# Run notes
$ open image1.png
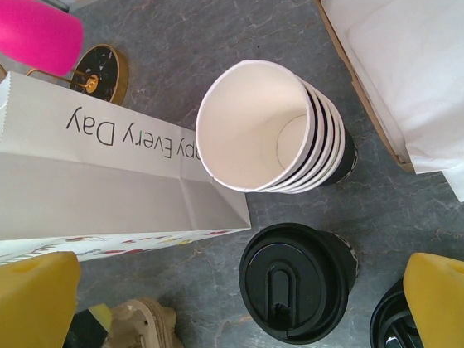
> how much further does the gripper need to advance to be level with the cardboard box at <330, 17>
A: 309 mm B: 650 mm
A
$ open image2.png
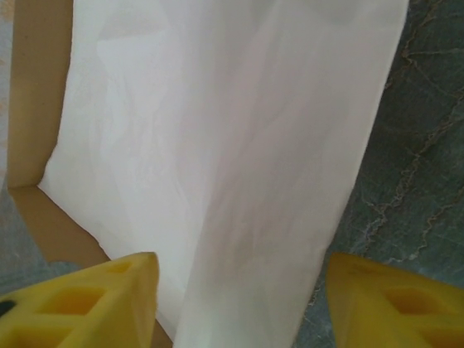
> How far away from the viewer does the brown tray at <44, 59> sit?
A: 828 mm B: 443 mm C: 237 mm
C
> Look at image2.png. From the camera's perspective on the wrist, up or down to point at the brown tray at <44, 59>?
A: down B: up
B
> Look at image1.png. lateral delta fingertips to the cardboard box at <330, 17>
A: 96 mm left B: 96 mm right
B
